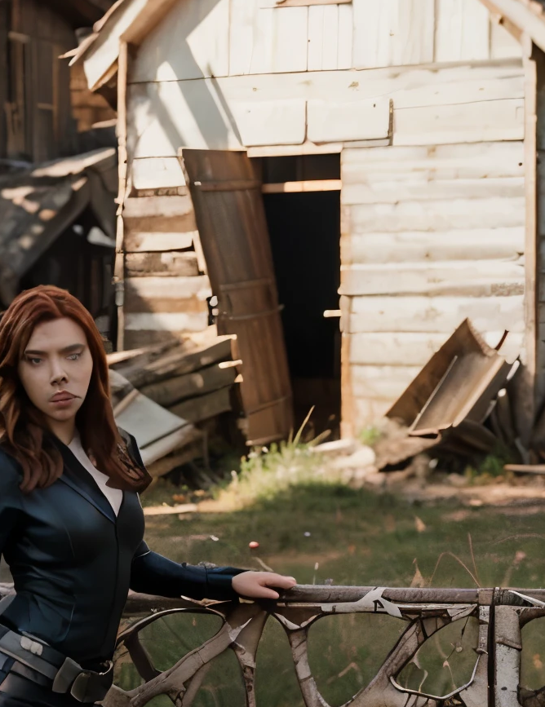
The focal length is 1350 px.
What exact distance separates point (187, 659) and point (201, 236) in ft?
28.2

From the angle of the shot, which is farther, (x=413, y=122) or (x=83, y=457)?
(x=413, y=122)

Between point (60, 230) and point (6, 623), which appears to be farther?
point (60, 230)

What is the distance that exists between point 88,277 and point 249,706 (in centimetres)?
1254

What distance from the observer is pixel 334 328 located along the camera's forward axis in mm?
15026

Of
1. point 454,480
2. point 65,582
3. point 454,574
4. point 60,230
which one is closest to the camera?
point 65,582

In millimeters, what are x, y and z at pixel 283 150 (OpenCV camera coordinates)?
(99, -1819, 12171)

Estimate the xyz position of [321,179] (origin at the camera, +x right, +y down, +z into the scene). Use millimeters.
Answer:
(530, -1864, 14574)

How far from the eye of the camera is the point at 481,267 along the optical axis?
11.4 m

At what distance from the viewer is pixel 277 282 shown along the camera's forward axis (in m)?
15.5

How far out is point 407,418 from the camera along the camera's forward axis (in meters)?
11.4

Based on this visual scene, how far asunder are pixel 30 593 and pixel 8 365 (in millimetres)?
457

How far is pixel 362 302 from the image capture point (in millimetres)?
11859

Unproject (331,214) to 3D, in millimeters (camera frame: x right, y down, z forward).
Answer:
(661, -1548, 15151)

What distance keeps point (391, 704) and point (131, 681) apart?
1414 millimetres

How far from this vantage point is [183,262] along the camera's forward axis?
12262 mm

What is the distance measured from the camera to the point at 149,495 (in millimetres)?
10311

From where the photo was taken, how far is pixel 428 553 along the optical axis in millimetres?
8151

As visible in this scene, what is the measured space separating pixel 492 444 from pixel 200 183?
10.8 ft

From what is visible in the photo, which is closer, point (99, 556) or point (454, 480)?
point (99, 556)

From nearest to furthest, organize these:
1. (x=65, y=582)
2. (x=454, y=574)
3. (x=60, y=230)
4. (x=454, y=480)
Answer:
(x=65, y=582), (x=454, y=574), (x=454, y=480), (x=60, y=230)

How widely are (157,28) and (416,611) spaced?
1033cm

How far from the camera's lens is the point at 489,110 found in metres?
11.5
